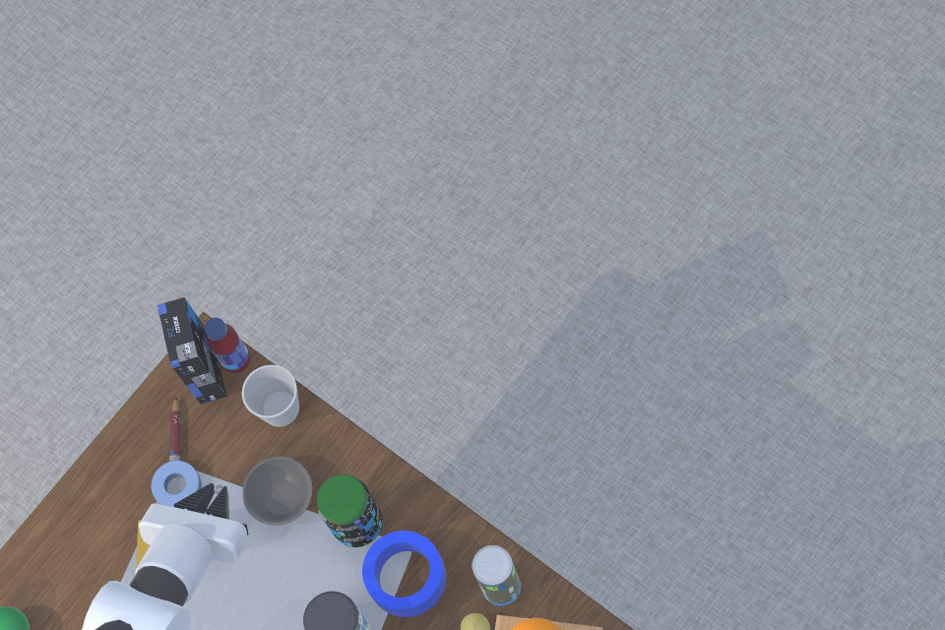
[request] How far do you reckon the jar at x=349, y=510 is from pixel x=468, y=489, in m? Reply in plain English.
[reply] They're about 0.81 m apart.
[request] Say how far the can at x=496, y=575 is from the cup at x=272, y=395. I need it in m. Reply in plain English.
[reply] Somewhere around 0.47 m.
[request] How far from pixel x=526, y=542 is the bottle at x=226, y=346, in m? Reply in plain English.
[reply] My estimate is 0.83 m.
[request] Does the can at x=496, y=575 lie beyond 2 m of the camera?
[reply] yes
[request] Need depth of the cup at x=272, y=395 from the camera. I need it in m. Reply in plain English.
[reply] Depth: 2.77 m.
